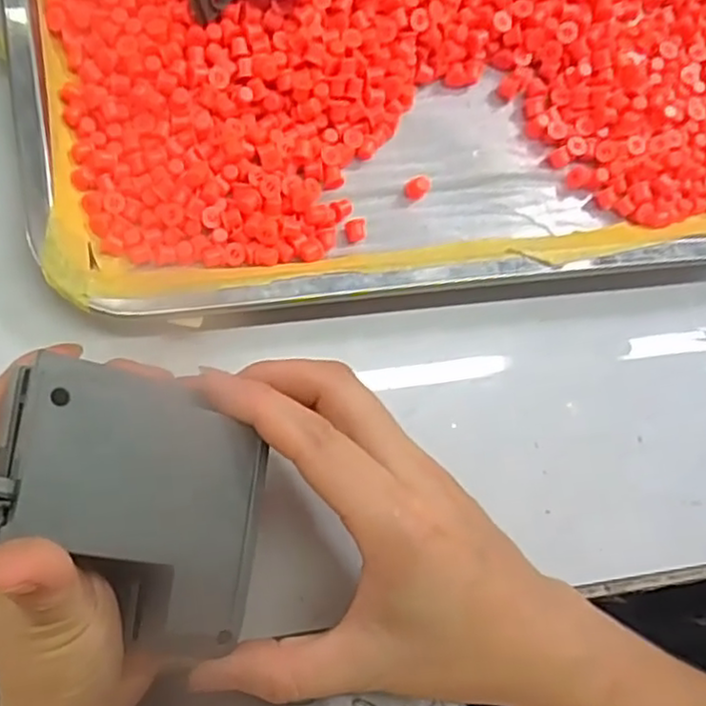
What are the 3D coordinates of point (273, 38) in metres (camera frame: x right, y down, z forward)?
(-0.038, -0.131, 0.306)

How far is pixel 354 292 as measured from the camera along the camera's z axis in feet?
0.940

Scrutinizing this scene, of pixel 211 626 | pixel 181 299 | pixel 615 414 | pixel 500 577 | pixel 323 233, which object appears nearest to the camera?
pixel 211 626

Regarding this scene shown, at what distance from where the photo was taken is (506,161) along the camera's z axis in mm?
342

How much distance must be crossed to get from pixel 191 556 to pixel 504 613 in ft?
0.325

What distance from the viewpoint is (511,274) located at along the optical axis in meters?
0.307

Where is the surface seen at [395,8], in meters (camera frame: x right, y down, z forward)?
(0.013, -0.149, 0.329)

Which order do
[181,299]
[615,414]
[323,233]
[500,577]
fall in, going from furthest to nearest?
[615,414], [323,233], [181,299], [500,577]

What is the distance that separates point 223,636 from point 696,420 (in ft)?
0.836

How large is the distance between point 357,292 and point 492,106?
124 mm

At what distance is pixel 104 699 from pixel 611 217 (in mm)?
303

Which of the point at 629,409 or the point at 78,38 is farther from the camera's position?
the point at 629,409

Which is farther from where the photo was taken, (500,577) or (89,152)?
(89,152)

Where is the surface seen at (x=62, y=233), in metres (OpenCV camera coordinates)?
(-0.117, -0.046, 0.259)

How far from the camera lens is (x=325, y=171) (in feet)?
1.009

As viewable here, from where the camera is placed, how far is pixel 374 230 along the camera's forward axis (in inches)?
12.37

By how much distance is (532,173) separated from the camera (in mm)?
344

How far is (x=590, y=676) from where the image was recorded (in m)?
0.230

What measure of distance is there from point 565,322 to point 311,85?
0.157 m

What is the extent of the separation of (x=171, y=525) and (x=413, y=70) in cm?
23.5

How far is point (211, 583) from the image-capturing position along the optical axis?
0.188 meters

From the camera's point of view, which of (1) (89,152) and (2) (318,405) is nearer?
(2) (318,405)

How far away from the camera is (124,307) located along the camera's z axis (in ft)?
0.840
